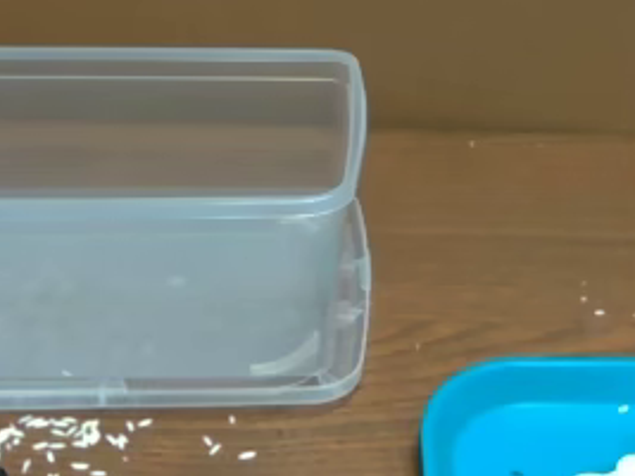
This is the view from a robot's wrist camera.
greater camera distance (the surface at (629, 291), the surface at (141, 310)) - the surface at (629, 291)
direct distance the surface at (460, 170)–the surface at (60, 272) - 315 millimetres
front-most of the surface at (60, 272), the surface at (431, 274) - the surface at (60, 272)
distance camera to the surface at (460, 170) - 557 millimetres
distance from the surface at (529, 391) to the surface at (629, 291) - 117 millimetres
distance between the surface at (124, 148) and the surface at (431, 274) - 201 millimetres
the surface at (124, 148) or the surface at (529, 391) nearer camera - the surface at (529, 391)
